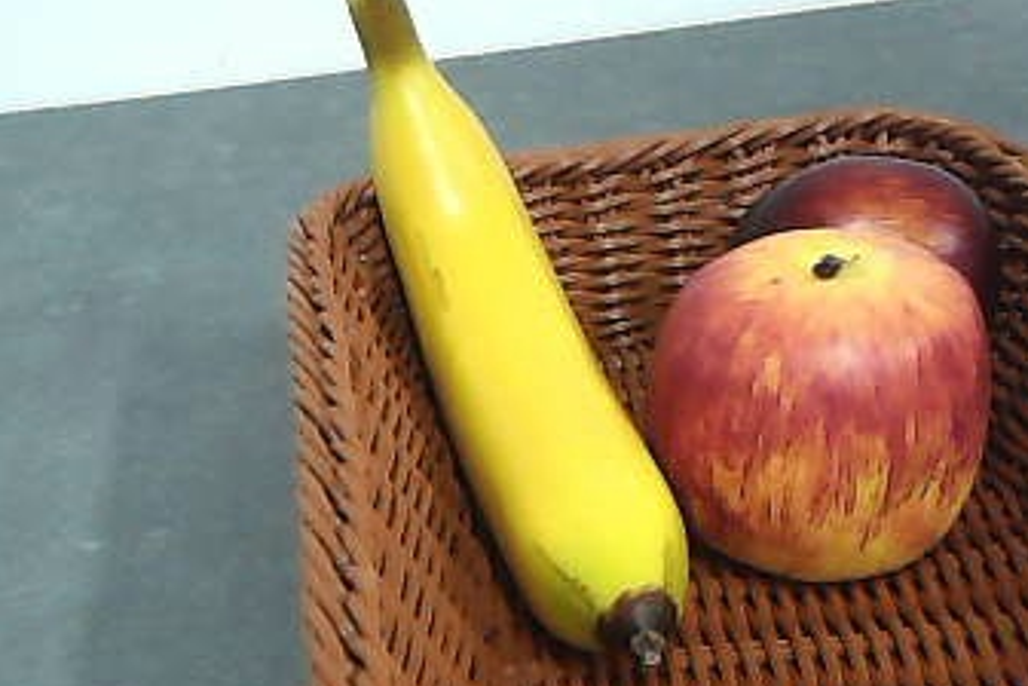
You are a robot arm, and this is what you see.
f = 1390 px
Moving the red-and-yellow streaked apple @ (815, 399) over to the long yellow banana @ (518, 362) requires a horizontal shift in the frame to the left.
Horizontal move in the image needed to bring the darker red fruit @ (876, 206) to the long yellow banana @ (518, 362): left.
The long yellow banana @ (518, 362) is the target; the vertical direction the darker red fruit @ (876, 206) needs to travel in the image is down.
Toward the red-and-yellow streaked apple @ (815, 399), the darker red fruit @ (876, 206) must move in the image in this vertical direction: down.
